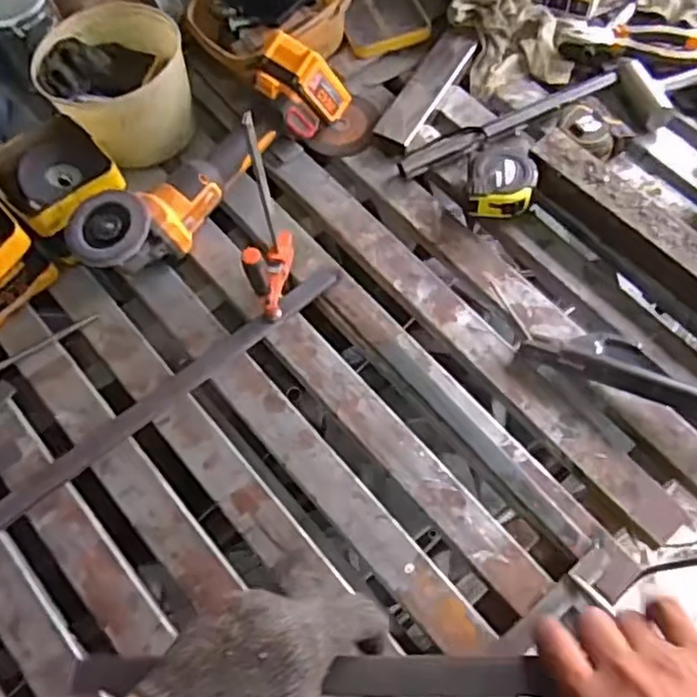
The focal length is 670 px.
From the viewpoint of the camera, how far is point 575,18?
0.92 metres

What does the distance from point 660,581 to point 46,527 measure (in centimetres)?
128.3

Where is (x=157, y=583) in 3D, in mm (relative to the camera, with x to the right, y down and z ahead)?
(-186, 233, 668)

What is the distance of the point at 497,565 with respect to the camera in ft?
2.09

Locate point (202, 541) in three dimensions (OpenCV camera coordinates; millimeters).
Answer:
(-145, 196, 683)

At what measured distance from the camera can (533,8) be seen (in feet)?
2.92

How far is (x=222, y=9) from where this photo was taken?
3.026ft

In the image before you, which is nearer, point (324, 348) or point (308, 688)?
point (308, 688)

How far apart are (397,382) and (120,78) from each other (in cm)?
51.1

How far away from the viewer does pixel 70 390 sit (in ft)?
2.46

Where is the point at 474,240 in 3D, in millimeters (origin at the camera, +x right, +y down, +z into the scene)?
(154, -129, 804)

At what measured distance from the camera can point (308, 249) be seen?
0.82 meters

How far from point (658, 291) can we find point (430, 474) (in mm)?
356

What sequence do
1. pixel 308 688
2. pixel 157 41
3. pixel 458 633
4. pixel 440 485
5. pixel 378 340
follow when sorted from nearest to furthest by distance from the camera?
pixel 308 688, pixel 458 633, pixel 440 485, pixel 378 340, pixel 157 41

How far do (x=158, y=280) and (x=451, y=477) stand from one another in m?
0.41

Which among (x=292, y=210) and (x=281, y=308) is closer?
(x=281, y=308)

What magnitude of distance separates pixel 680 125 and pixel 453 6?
0.34 metres

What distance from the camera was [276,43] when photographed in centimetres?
80.6

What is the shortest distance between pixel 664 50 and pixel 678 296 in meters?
0.37

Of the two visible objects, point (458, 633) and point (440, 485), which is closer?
point (458, 633)

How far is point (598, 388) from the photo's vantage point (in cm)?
70.7

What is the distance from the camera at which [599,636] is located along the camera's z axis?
1.220ft

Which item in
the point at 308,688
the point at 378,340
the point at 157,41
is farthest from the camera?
the point at 157,41
